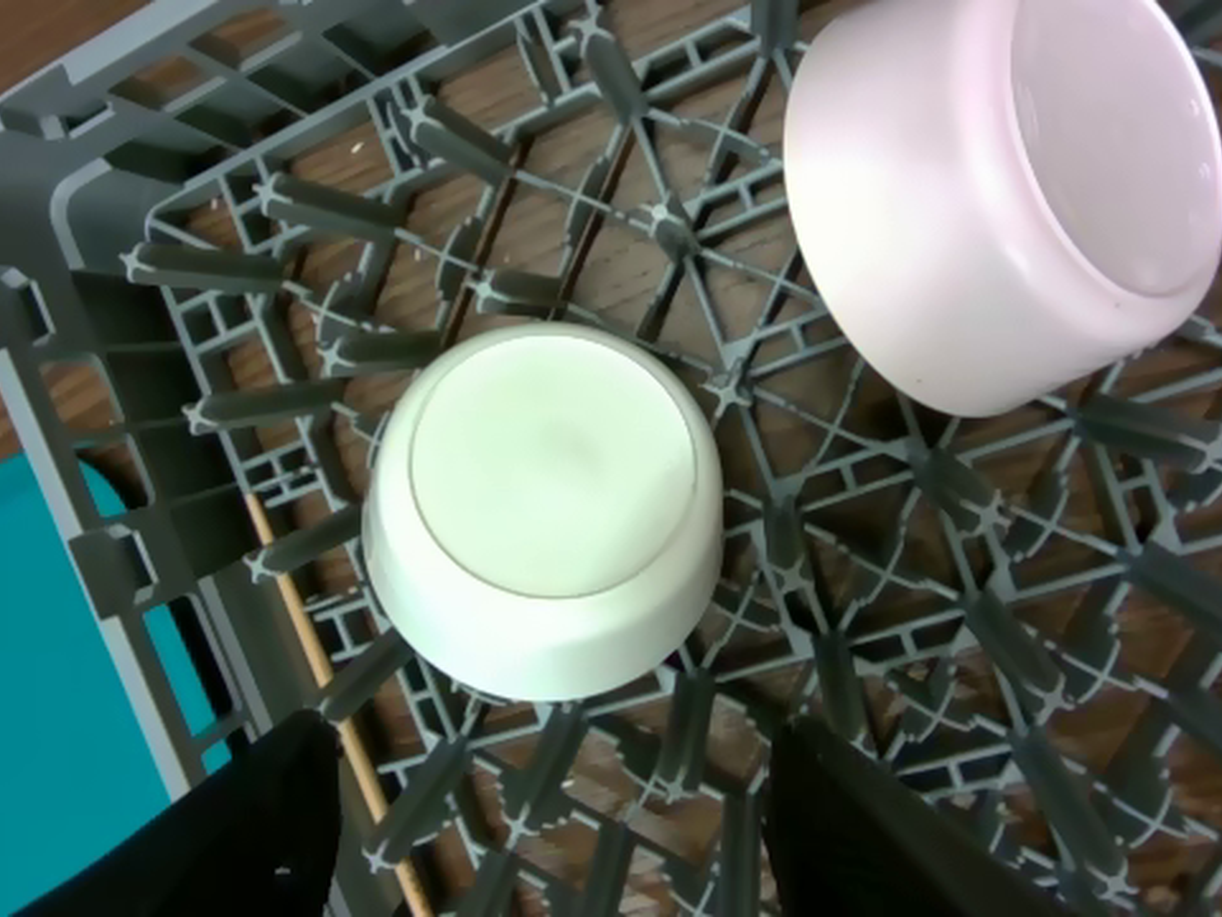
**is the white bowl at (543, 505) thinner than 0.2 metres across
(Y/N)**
Y.

